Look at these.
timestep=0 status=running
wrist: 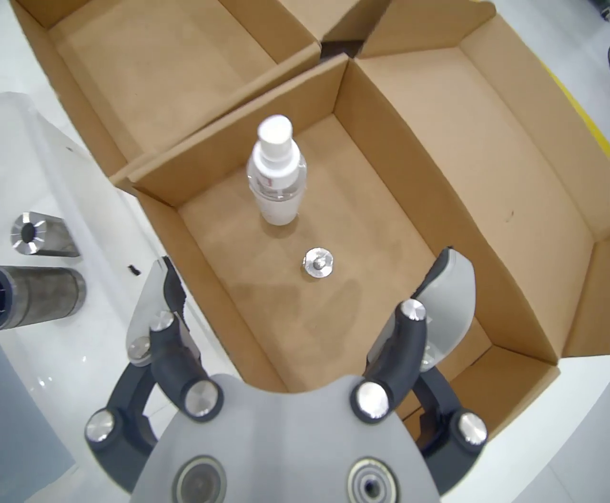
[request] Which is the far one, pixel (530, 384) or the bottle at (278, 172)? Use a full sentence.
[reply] Given pixel (530, 384) and the bottle at (278, 172), the farther one from the lens is pixel (530, 384).
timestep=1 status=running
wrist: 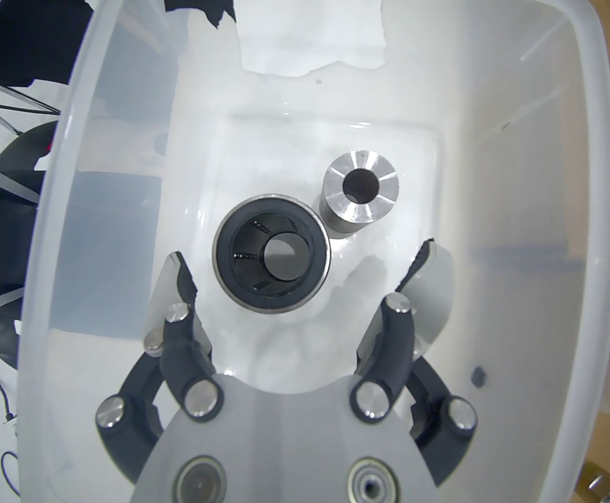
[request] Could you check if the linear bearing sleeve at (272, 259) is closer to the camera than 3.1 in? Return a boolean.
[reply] false
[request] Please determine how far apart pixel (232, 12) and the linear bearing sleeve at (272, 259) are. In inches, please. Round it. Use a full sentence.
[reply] Going straight from pixel (232, 12) to the linear bearing sleeve at (272, 259) covers 5 in.
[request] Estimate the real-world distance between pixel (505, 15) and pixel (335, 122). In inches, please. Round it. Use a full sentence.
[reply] Going straight from pixel (505, 15) to pixel (335, 122) covers 4 in.
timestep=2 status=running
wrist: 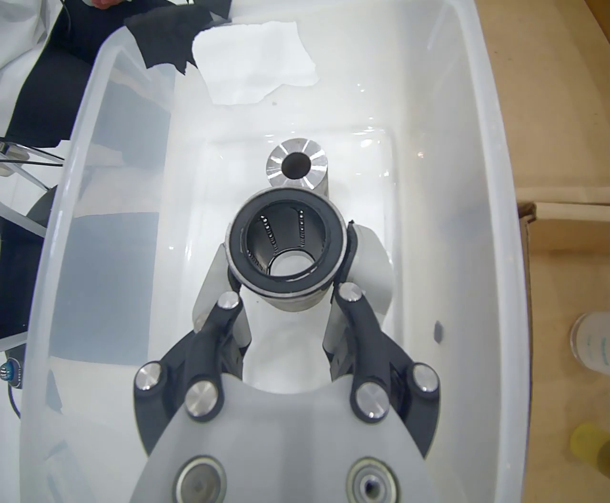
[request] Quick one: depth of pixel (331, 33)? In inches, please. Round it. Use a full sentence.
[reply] Relative to the camera, pixel (331, 33) sits at a depth of 5 in.
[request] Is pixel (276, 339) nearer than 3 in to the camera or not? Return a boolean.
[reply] false
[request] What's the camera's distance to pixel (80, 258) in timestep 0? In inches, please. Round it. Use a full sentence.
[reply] The scene depth at pixel (80, 258) in timestep 0 is 9 in.
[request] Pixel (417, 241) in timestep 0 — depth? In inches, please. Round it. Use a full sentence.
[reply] Pixel (417, 241) in timestep 0 has a depth from the camera of 9 in.
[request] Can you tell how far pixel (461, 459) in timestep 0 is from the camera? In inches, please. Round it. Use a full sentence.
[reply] The photo places pixel (461, 459) in timestep 0 at a depth of 2 in.
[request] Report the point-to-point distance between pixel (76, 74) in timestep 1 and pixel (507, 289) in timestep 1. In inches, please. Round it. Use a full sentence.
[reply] In the real scene, pixel (76, 74) in timestep 1 and pixel (507, 289) in timestep 1 are separated by 8 in, point to point.
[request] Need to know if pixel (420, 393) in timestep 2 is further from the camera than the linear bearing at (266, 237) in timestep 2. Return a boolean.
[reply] false
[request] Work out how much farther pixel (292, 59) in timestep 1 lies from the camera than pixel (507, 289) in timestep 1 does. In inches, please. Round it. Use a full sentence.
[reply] With pixel (507, 289) in timestep 1 set to zero depth, pixel (292, 59) in timestep 1 sits at 3 in.
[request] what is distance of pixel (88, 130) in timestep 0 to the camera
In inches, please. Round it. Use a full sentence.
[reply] By my estimate, pixel (88, 130) in timestep 0 is 8 in from the camera.
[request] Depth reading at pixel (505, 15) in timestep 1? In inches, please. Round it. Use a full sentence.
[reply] Pixel (505, 15) in timestep 1 is at a depth of 3 in.
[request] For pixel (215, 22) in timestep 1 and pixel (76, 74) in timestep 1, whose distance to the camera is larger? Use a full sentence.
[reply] Out of pixel (215, 22) in timestep 1 and pixel (76, 74) in timestep 1, the one further from the camera is pixel (215, 22) in timestep 1.
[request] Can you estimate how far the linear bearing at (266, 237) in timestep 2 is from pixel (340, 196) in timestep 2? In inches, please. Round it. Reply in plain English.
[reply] Straight-line distance, pixel (340, 196) in timestep 2 to the linear bearing at (266, 237) in timestep 2: 3 in.
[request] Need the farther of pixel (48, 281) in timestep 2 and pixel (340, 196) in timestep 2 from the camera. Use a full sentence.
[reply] Of pixel (48, 281) in timestep 2 and pixel (340, 196) in timestep 2, the one farther from the camera is pixel (340, 196) in timestep 2.
